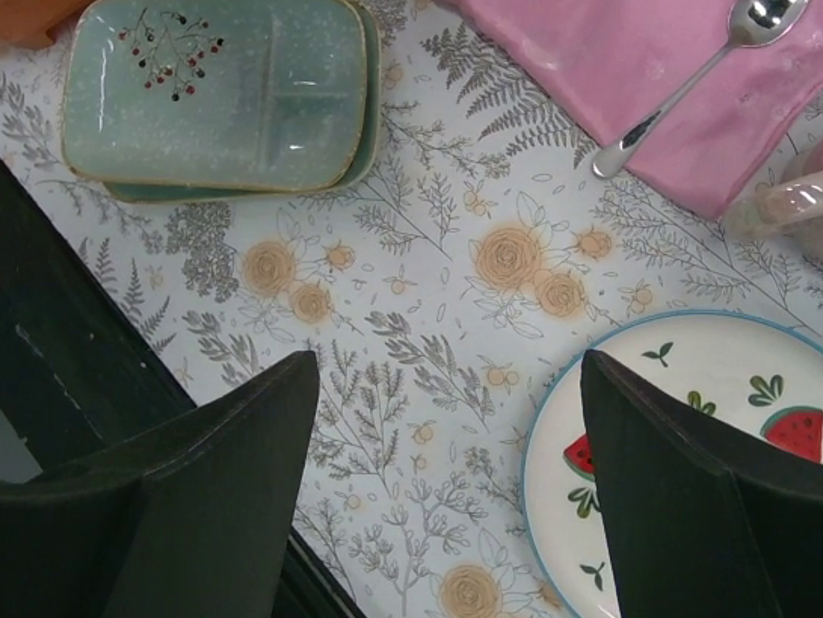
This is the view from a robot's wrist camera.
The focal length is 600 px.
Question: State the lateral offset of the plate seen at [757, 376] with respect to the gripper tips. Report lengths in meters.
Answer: 0.175 meters to the right

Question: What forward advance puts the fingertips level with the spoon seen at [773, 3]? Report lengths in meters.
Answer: about 0.274 meters

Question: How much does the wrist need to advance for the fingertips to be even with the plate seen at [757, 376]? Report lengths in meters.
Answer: about 0.099 meters

